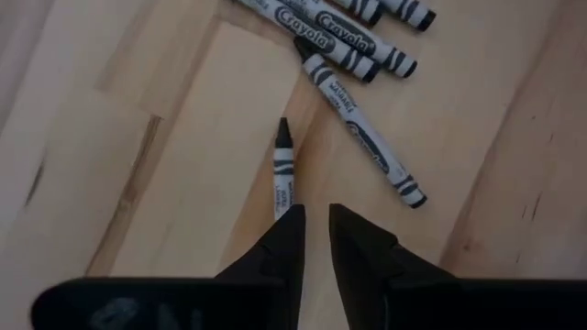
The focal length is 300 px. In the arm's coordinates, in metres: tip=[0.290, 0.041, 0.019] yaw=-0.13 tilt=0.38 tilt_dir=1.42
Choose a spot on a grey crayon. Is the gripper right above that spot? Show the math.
Grey crayon: at (325, 15)
Where the gripper would land: (317, 211)
Offset right in the image: about 0.004 m
Offset up in the image: about 0.086 m
Image right, in the arm's axes = (cos(yaw), sin(yaw)) = (cos(-0.13), sin(-0.13)) = (0.992, -0.130)
Image up, in the arm's axes = (-sin(yaw), cos(yaw)) = (0.130, 0.992)
Move = offset right * image right + offset up * image up = 0.004 * (0.992, -0.130) + 0.086 * (0.130, 0.992) = (0.015, 0.085) m
Target = tip + move = (0.290, 0.041) + (0.015, 0.085) = (0.305, 0.126) m
Distance to move = sqrt(0.015^2 + 0.085^2) = 0.086 m
Lined up (within 0.02 m)? 0.086 >= 0.02, so no
